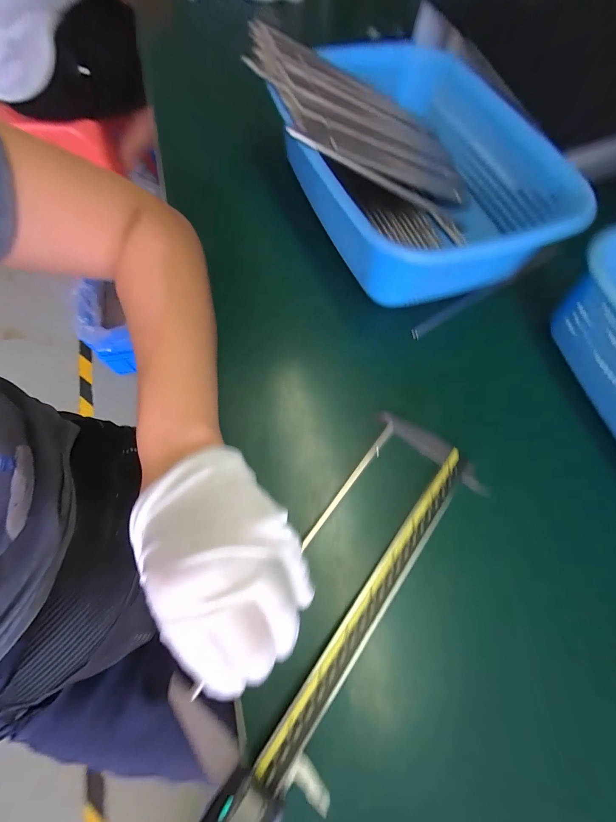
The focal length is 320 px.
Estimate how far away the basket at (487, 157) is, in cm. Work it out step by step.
Endpoints: (336, 45), (486, 286)
Physical size ≈ 26.7 cm
Size in pixels = √((486 − 336)² + (286 − 45)²) = 284 px
Distance from the camera = focal length × physical size ÷ size in pixels = 320 × 26.7 ÷ 284 = 30.1 cm
